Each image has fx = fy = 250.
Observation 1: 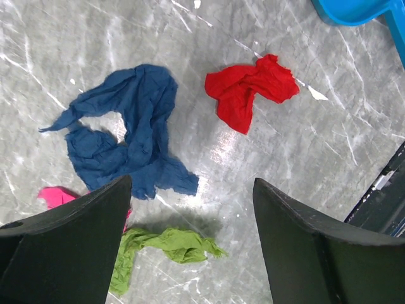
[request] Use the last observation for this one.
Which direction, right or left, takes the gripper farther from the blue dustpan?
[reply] Left
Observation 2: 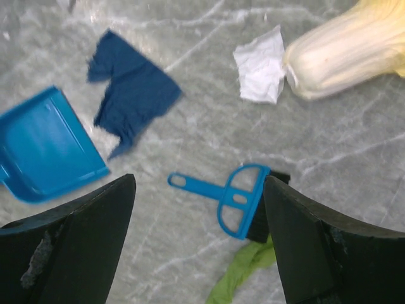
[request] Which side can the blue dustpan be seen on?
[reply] Left
